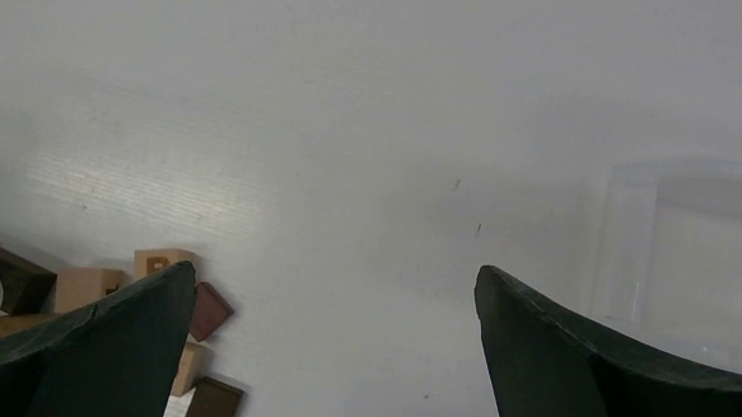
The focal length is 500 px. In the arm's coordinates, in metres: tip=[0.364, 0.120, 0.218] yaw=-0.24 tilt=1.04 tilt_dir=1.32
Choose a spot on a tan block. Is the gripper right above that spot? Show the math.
Tan block: pixel (150, 261)
Spot straight below the gripper: (345, 288)
Error right in the image ≈ -0.127 m
Error up in the image ≈ 0.016 m
Image right, in the arm's axes = (cos(yaw), sin(yaw)) = (cos(-0.24), sin(-0.24)) = (0.971, -0.238)
Image up, in the arm's axes = (-sin(yaw), cos(yaw)) = (0.238, 0.971)
Move = error right × image right + error up × image up = -0.127 × (0.971, -0.238) + 0.016 × (0.238, 0.971) = (-0.120, 0.046) m
Target = tip + move = (0.364, 0.120) + (-0.120, 0.046) = (0.244, 0.166) m
Distance to move = √((-0.120)² + 0.046²) = 0.129 m
Lined up (within 0.02 m)? 0.129 ≥ 0.02, so no
